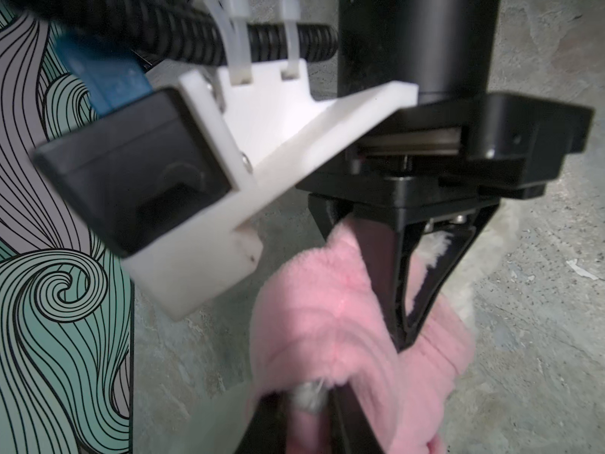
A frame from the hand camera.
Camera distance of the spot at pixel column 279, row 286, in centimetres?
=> Roughly 9.7 centimetres from the viewpoint.
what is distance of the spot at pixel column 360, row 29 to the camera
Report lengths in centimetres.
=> Depth: 8.8 centimetres.
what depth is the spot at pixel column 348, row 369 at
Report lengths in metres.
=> I'd say 0.076 metres.
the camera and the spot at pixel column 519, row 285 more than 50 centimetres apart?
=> no
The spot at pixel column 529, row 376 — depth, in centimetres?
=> 22.2 centimetres or so.
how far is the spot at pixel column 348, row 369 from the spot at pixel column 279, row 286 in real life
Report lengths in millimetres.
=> Somewhere around 36 millimetres.
